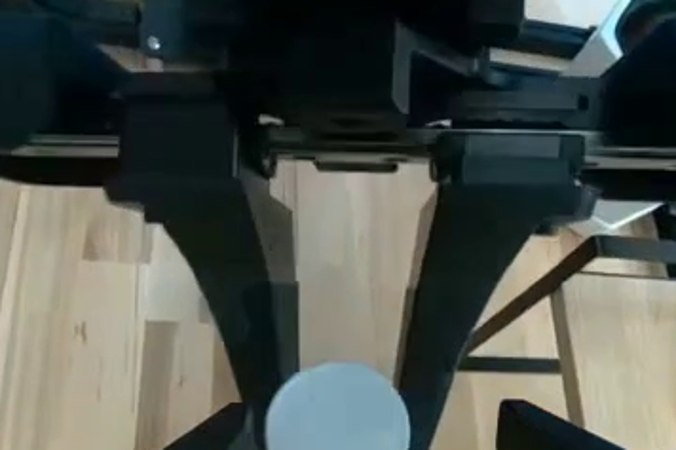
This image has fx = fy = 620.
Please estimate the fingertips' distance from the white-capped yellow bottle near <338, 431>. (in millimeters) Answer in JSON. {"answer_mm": 9}
